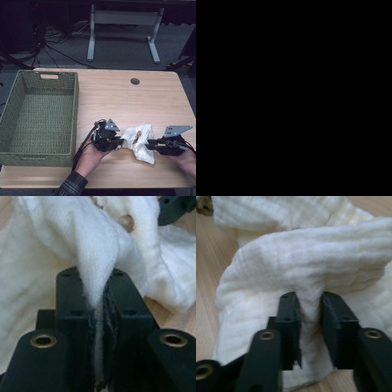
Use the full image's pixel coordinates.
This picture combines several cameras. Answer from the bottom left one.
nearer item, the cloth near (93, 278) vs the spot at (39, 266)	The cloth near (93, 278)
nearer item, the spot at (158, 306) vs the spot at (99, 304)	The spot at (99, 304)
nearer item, the spot at (179, 294) vs the spot at (83, 375)	The spot at (83, 375)
